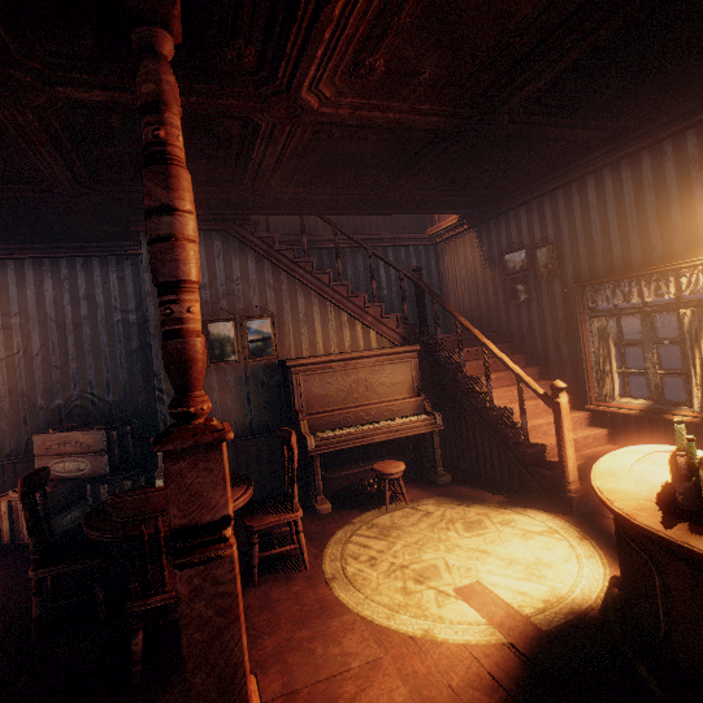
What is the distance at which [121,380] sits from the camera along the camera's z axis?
635cm

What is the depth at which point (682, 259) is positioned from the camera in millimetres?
4443

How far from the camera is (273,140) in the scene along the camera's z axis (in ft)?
12.3

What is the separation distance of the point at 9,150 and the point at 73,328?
339 cm

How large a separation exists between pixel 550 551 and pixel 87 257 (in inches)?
277

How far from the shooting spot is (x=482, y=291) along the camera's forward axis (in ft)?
24.0

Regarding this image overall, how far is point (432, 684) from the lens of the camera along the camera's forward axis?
2.54 metres

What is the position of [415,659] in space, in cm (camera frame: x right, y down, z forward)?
(39, 193, 273)

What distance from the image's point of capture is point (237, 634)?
82.6 inches

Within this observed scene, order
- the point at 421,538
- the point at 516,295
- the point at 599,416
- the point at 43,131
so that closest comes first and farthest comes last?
the point at 43,131
the point at 421,538
the point at 599,416
the point at 516,295

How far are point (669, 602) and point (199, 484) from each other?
2.38 metres

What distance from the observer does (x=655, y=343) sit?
484 centimetres

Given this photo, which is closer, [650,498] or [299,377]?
[650,498]

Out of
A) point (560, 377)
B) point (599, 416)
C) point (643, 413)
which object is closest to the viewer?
point (643, 413)

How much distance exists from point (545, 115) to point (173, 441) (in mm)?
4264

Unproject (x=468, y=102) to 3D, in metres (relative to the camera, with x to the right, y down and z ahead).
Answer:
(1.00, -2.14, 3.52)

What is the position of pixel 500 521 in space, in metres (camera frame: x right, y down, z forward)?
(1.52, 1.73, 4.42)

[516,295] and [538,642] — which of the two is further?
[516,295]

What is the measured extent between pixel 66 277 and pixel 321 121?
193 inches

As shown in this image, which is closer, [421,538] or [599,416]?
[421,538]

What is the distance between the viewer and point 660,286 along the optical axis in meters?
4.62

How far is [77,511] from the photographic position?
5.32 m

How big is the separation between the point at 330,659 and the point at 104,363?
17.7 feet
